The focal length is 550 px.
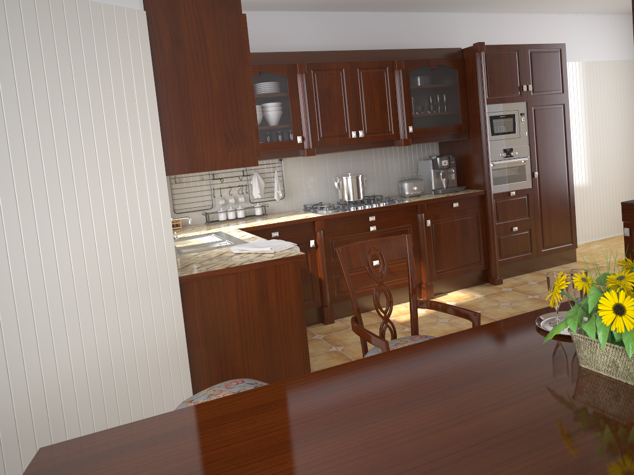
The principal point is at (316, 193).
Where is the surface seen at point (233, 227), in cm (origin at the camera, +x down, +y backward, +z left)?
(24, -382, 59)

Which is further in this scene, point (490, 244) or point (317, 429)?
point (490, 244)

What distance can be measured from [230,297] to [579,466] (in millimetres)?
1802

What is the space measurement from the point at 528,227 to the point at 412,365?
3.88 m

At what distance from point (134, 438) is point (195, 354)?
134 cm

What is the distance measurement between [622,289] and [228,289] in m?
1.71

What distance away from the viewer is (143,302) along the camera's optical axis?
219cm

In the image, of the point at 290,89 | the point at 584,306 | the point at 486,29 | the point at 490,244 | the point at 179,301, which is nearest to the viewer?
the point at 584,306

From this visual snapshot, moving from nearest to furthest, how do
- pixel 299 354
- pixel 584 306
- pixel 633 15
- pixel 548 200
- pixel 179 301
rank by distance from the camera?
pixel 584 306 → pixel 179 301 → pixel 299 354 → pixel 633 15 → pixel 548 200

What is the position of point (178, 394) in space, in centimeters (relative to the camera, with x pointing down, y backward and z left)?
(85, -232, 59)

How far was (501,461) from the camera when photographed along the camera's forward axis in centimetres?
93

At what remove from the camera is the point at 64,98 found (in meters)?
1.94

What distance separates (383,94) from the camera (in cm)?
435

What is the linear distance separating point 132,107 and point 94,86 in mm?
178

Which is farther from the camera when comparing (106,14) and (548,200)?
(548,200)

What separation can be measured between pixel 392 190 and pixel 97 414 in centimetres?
341

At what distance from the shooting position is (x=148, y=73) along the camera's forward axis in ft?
7.38

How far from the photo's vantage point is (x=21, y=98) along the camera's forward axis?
182 centimetres

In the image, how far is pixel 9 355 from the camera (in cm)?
176

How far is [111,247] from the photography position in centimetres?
208

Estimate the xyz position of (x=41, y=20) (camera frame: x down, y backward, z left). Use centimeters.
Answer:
(-60, -188, 95)

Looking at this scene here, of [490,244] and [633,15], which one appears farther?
[490,244]

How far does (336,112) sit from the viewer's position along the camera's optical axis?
4193 millimetres
